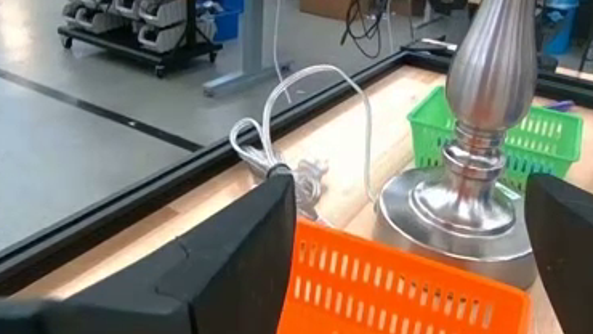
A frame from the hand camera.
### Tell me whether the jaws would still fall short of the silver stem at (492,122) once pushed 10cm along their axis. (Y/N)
Y

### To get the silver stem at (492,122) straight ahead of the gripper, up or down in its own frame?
down

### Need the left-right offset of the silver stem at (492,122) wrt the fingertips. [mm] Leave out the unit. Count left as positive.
-71

